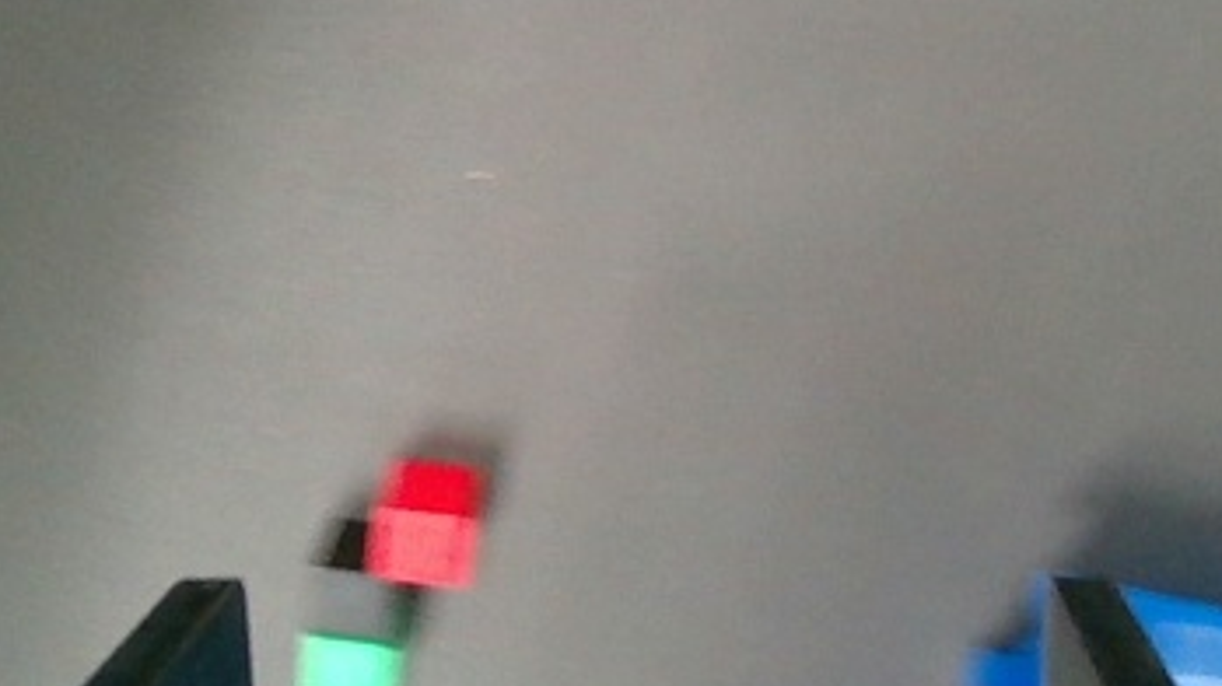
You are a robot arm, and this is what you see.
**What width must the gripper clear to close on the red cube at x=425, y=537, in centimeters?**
About 4.4 centimeters

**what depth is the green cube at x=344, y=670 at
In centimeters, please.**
About 56.9 centimeters

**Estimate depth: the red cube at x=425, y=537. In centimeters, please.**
About 55.1 centimeters

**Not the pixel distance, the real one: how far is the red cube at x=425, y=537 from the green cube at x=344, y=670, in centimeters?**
About 7.4 centimeters

